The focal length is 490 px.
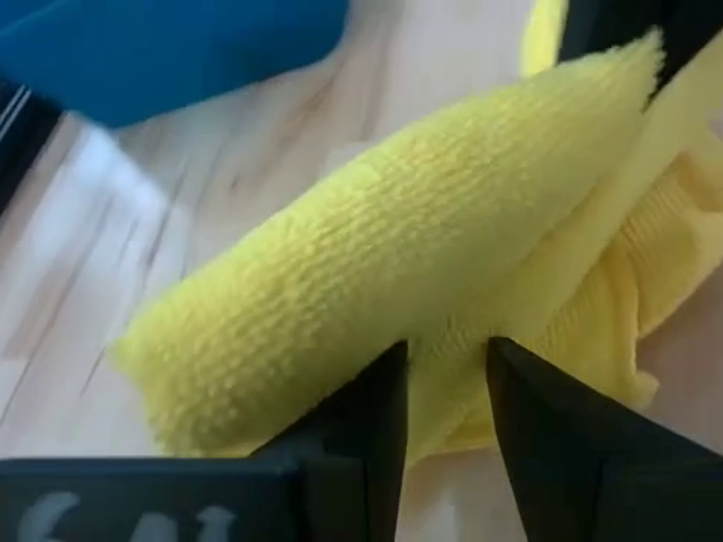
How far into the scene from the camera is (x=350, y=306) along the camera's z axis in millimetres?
71

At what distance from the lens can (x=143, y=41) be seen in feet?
0.76

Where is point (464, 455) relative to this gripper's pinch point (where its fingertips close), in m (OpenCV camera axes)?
(0.007, 0.025, 0.010)

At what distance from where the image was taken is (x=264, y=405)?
71 mm

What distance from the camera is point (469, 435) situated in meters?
0.11

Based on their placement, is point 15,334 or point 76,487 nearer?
point 76,487

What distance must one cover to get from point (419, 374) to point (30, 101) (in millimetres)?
349

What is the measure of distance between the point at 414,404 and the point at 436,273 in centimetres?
3.6

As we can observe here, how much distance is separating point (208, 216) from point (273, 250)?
5.96 inches

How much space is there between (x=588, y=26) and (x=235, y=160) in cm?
17.5

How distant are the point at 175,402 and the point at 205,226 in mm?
152

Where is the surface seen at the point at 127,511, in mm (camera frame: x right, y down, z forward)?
(-17, 18, 37)

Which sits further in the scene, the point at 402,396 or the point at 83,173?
the point at 83,173

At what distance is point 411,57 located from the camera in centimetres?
20.0

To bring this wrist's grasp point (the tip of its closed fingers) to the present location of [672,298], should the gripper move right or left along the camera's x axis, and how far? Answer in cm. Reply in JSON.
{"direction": "right", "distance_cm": 5.2}

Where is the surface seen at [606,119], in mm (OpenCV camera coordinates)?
(38, -23, 72)

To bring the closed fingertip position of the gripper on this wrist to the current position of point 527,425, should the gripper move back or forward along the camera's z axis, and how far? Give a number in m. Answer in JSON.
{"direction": "back", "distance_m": 0.031}

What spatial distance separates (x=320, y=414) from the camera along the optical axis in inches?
2.76

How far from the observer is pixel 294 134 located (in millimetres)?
212

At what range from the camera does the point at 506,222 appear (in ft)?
0.24

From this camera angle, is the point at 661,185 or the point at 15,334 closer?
the point at 661,185

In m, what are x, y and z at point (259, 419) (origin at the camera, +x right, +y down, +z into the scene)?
(-0.015, 0.021, 0.072)

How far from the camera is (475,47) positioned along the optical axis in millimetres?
185

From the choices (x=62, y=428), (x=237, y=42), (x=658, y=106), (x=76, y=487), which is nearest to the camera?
(x=76, y=487)

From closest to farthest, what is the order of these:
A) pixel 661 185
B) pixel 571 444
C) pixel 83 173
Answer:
pixel 571 444 → pixel 661 185 → pixel 83 173

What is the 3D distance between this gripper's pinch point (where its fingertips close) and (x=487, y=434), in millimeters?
23

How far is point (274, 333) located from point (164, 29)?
0.680 feet
